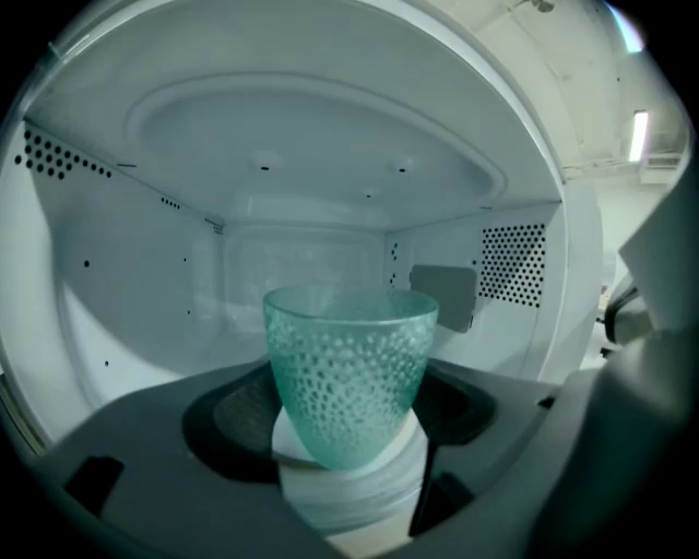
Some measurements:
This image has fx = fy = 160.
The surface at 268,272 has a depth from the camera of 256 mm.
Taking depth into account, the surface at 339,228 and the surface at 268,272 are 141 mm apart.
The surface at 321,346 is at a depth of 44 mm.
